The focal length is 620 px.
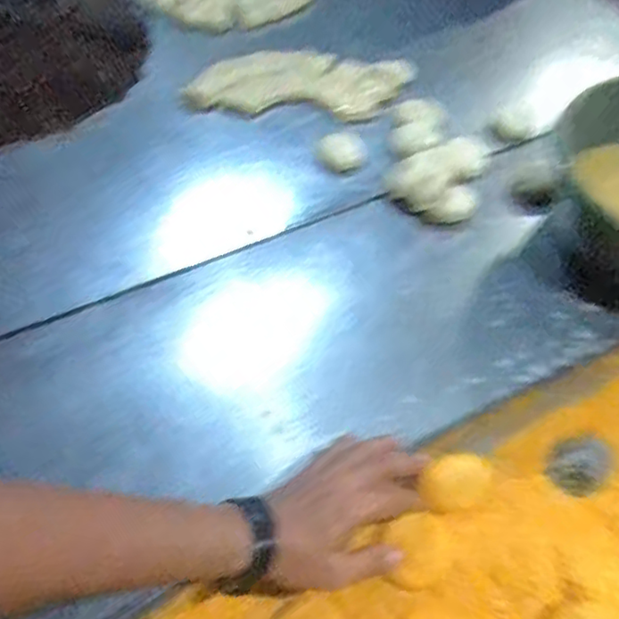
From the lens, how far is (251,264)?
74.0 cm

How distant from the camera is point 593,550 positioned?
1.659 ft

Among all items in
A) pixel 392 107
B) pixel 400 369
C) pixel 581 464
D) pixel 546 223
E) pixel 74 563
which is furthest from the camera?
pixel 392 107

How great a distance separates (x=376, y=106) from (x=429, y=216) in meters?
0.232

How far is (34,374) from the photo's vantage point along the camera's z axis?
65.9 centimetres

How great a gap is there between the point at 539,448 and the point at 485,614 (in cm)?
16.6

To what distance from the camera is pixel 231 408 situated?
626mm

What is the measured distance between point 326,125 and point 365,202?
153 mm

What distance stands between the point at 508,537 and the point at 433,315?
25.4 cm

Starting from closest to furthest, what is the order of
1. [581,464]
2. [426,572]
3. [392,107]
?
[426,572] < [581,464] < [392,107]

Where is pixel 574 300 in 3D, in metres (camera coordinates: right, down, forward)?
(0.296, -0.010, 0.694)

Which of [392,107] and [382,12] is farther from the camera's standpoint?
[382,12]

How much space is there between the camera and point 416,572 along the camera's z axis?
0.497 meters

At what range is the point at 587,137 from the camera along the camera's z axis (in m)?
0.744

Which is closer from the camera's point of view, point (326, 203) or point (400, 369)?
point (400, 369)

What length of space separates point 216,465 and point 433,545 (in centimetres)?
21.7

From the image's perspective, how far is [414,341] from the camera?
0.666 meters

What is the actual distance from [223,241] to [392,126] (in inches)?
12.18

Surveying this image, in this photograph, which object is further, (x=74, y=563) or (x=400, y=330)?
(x=400, y=330)

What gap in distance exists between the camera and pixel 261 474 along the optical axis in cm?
59.2

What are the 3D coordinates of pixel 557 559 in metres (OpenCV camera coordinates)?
(0.199, 0.201, 0.499)

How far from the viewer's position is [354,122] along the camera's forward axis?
2.908 ft

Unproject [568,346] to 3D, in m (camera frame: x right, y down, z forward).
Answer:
(0.275, 0.039, 0.659)
